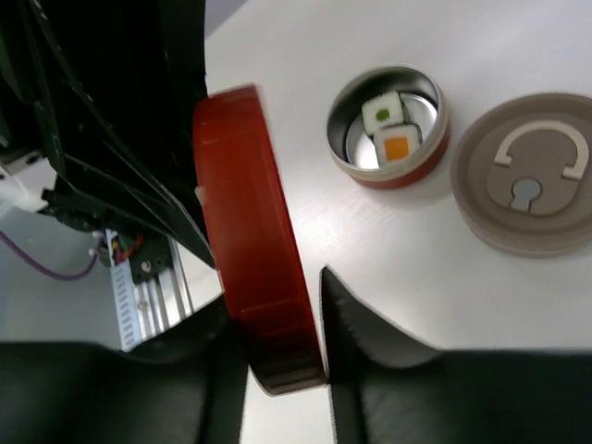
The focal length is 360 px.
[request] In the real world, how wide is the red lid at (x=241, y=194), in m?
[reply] 0.021 m
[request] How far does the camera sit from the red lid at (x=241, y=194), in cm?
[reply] 9.3 cm
